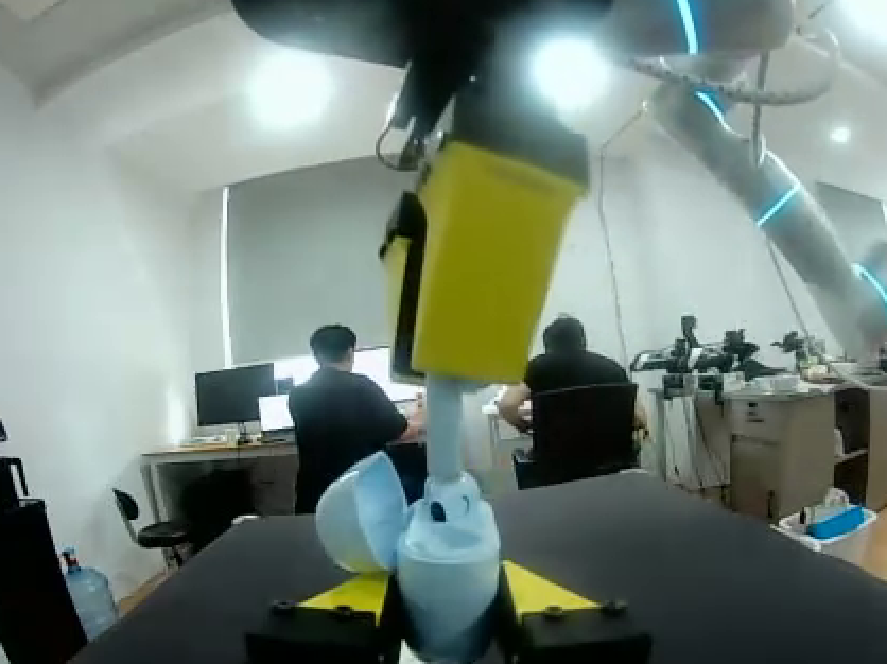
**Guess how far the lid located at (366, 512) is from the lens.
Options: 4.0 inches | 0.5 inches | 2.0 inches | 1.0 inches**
4.0 inches

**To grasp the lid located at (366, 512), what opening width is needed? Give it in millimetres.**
24 millimetres

